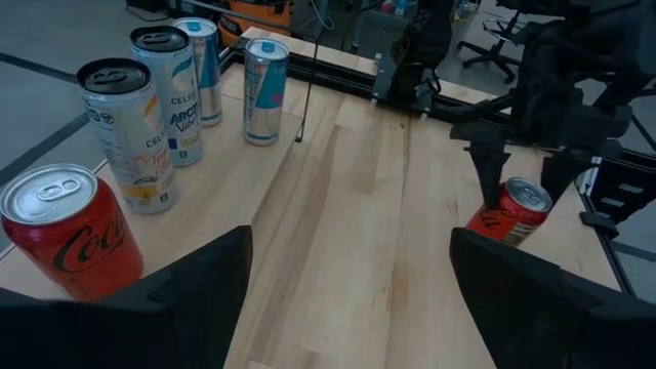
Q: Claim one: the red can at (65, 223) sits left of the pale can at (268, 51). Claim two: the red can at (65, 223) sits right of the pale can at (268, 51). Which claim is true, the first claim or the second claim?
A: The first claim.
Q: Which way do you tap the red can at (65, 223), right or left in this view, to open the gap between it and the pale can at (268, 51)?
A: Left.
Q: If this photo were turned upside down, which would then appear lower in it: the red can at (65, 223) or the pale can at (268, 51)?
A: The pale can.
